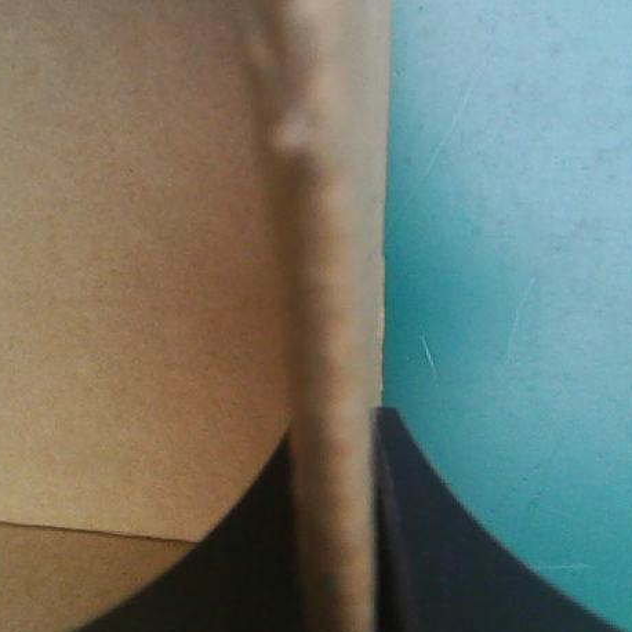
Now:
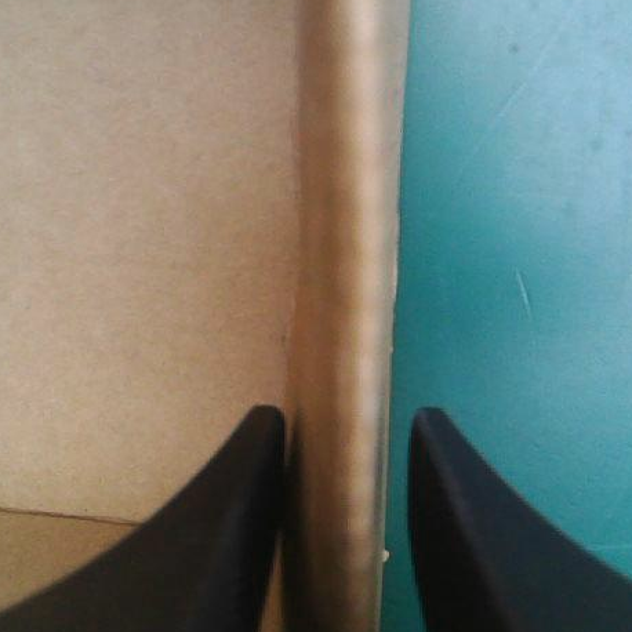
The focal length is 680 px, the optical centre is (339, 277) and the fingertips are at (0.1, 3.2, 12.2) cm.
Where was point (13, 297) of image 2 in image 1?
out of view
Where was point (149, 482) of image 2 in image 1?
[149, 501]
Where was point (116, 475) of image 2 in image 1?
[116, 495]
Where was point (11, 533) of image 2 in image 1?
[20, 547]
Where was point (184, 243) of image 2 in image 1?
[163, 285]
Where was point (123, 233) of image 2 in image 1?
[99, 277]
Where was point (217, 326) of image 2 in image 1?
[203, 364]
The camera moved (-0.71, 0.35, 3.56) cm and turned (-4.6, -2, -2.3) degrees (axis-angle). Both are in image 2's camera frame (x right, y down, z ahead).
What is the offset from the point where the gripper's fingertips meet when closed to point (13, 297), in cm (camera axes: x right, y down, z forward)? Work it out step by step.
In image 1: out of view, so can't triangulate
Estimated depth ≈ 17.8 cm
Right of the camera = (x - centre x) * depth / focal length = (13 - 339) * 17.8 / 680 = -8.5 cm
Down from the camera = (y - centre y) * depth / focal length = (297 - 277) * 17.8 / 680 = 0.5 cm
From the fingertips = (right, down, depth) - fingertips = (-8.5, 0.5, 17.8) - (0.1, 3.2, 12.2) = (-8.6, -2.7, 5.6) cm
Between the fingers? no
